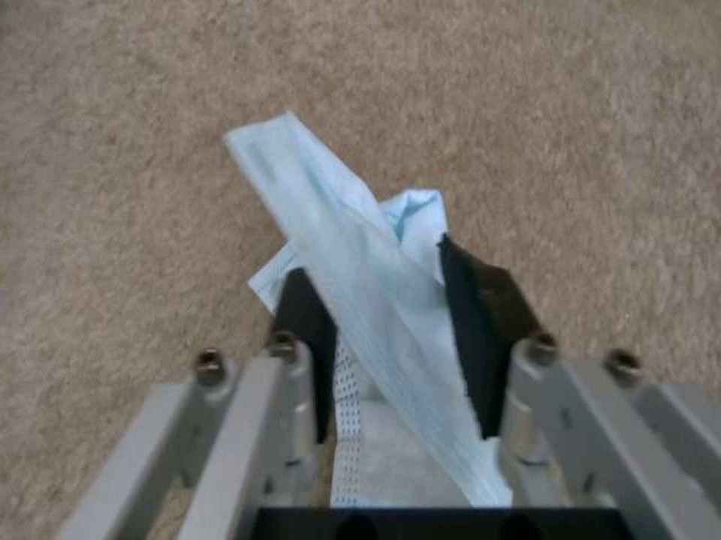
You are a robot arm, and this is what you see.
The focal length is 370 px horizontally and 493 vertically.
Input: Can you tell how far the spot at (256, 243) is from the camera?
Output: 15.2 cm
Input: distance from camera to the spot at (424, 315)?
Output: 13.3 cm
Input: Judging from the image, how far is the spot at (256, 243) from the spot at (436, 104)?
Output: 9.6 cm
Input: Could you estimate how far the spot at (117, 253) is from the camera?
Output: 15.1 cm
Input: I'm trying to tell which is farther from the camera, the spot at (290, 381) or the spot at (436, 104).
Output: the spot at (436, 104)
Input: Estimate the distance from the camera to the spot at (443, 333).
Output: 13.3 cm
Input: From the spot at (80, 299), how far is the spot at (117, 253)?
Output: 1.9 cm
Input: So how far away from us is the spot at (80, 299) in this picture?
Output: 14.5 cm
